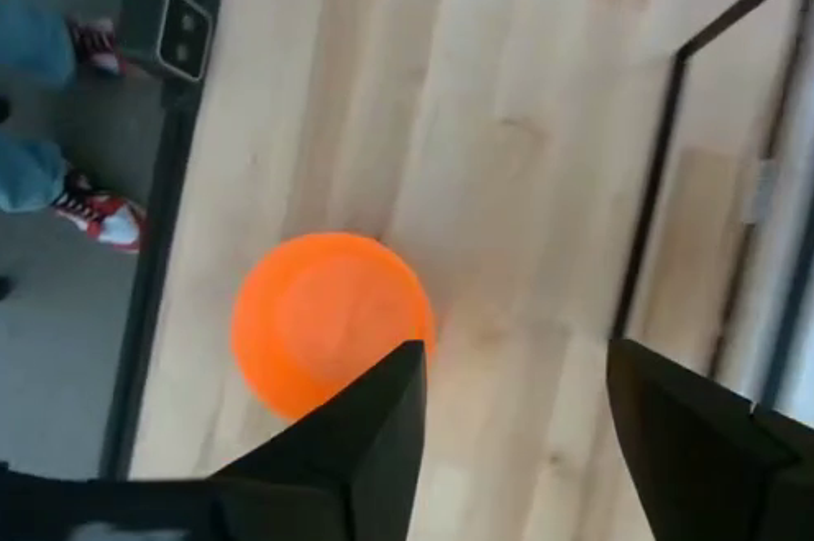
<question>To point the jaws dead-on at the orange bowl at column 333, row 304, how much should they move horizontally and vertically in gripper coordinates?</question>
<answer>Left by 107mm and down by 84mm.</answer>
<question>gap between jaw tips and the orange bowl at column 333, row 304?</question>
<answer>269mm.</answer>
